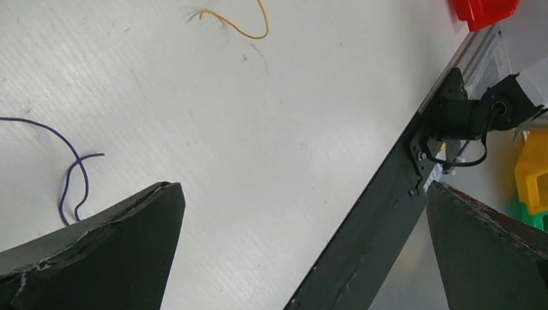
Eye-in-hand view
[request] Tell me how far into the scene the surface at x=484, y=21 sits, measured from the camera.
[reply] About 65.1 cm from the camera.
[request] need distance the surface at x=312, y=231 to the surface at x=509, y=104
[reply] The distance is about 32.4 cm.
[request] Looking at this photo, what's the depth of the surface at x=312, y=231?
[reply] Looks like 48.1 cm.
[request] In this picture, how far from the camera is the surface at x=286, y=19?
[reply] Approximately 43.5 cm.
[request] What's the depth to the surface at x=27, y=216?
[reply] Roughly 29.9 cm from the viewpoint.
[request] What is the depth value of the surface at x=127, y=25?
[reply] It's roughly 33.0 cm from the lens.
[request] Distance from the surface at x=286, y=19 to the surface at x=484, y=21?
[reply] Roughly 40.2 cm.
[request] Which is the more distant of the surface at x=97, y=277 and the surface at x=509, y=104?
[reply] the surface at x=509, y=104
